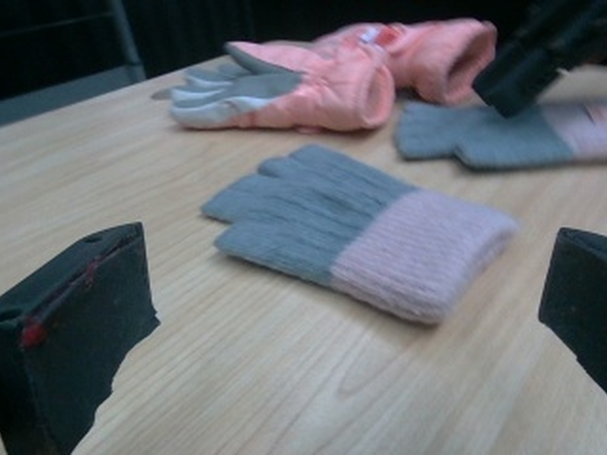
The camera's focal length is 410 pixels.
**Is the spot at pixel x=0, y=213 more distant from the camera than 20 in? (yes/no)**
No.

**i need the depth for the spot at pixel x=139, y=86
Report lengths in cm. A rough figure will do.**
52

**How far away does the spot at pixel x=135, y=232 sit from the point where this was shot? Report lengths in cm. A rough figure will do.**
9

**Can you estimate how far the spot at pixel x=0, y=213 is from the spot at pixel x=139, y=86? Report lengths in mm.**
289

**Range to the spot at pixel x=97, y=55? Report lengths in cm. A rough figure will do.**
129

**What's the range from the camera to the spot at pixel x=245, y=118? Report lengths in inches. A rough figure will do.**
13

